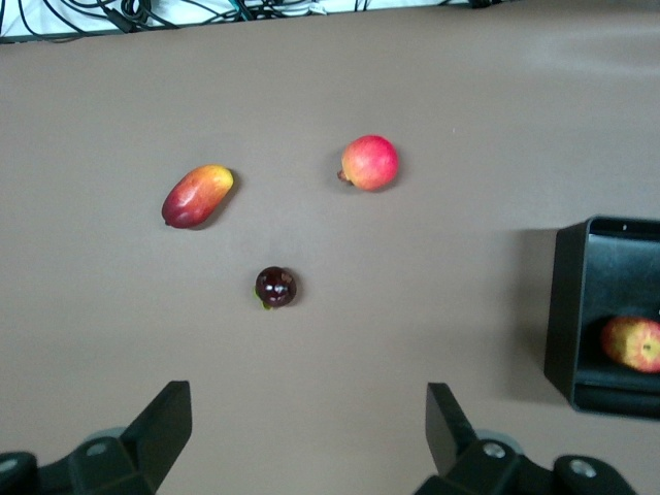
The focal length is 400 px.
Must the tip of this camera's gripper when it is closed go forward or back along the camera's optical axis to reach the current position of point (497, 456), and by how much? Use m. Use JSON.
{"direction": "back", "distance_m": 0.063}

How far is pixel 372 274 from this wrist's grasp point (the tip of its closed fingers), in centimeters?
44.9

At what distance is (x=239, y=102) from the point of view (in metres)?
0.628

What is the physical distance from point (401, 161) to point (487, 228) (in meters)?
0.161

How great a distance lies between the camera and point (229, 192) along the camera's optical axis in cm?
63.0

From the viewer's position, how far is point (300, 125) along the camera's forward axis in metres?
0.618

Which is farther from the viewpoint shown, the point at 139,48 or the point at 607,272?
the point at 139,48

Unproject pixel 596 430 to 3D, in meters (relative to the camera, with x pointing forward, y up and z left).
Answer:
(0.576, -0.260, -0.383)

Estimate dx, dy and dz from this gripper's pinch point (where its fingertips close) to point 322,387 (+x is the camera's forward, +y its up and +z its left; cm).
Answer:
(45.2, -14.7, 0.7)

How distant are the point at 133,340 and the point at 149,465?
23.68 inches

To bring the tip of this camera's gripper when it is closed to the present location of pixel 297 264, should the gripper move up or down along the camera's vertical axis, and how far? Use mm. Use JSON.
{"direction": "up", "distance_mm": 43}

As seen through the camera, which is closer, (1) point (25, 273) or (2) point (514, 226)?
(2) point (514, 226)

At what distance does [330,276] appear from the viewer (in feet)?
2.013

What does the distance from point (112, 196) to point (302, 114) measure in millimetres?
338

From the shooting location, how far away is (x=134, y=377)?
2.127 ft

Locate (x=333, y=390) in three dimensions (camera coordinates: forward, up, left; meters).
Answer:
(0.614, -0.213, 0.000)

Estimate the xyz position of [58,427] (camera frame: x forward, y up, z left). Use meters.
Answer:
(0.663, -0.294, 0.460)

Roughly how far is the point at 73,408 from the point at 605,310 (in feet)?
2.785

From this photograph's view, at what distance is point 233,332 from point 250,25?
1.597 ft

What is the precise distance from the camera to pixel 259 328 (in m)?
0.626

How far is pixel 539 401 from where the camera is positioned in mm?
583

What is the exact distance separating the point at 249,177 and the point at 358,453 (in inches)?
18.04

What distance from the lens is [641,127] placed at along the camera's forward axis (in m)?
0.566

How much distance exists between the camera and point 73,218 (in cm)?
65.8
